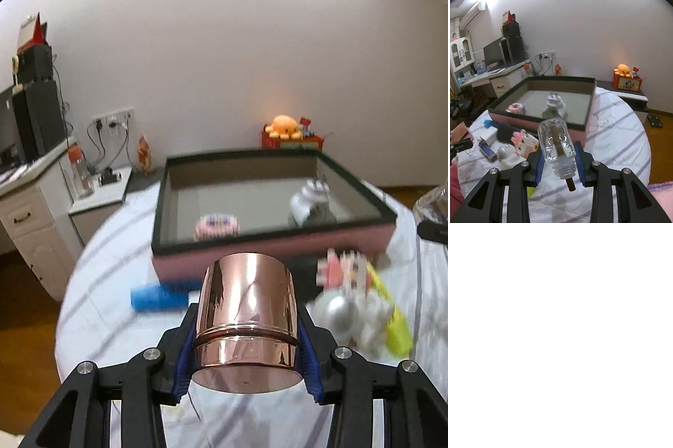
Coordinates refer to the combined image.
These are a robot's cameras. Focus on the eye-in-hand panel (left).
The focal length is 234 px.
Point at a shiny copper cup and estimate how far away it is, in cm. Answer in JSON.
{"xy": [249, 314], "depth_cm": 7.4}
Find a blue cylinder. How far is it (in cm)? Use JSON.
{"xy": [159, 299], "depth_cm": 20.4}
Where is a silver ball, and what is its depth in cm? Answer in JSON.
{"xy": [336, 314], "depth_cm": 16.8}
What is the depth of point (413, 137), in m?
1.599
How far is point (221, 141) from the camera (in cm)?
126.9
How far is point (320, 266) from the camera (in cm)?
20.3
